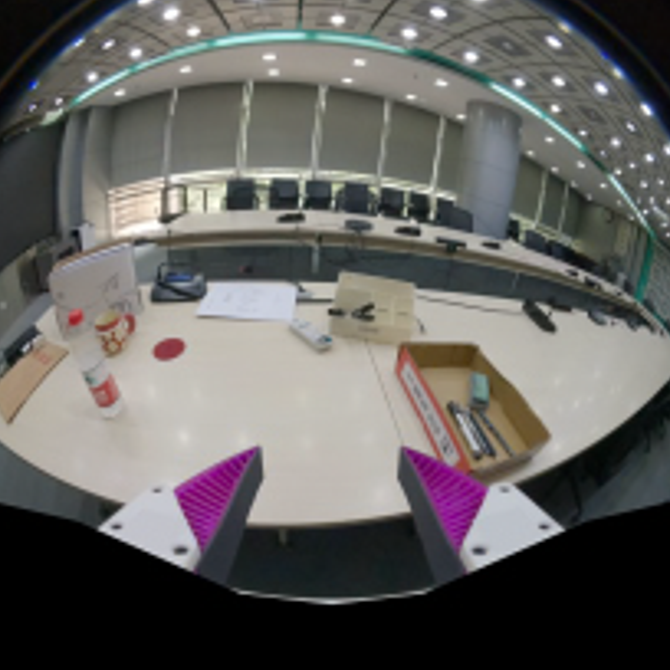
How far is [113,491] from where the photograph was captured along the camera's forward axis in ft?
0.981

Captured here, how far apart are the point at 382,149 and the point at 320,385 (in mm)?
5768

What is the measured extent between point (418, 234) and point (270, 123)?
398.4 centimetres

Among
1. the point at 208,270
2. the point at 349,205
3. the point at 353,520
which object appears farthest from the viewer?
the point at 349,205

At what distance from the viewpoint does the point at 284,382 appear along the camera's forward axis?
58.8cm

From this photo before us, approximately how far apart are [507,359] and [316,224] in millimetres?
1695

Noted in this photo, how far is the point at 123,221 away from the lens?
158.11 inches

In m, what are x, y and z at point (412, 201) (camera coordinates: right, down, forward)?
(1.589, -2.754, 5.330)

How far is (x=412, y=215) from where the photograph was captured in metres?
5.517

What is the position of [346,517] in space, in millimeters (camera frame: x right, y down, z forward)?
(17, 261, 352)

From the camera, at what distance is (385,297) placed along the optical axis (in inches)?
31.46

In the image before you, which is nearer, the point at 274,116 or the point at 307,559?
the point at 307,559

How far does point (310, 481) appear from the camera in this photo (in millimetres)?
402

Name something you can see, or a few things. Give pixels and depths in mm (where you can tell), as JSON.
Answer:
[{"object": "red cap", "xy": [77, 316]}, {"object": "open cardboard box", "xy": [464, 405], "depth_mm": 572}, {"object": "red lid", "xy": [169, 349], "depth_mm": 629}, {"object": "pale conference table", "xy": [293, 405], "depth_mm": 534}]

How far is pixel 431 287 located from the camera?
370.5 centimetres

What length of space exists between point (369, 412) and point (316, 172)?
5.355 m

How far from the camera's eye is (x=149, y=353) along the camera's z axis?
1.999ft

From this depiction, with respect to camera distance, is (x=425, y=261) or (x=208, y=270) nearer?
(x=208, y=270)
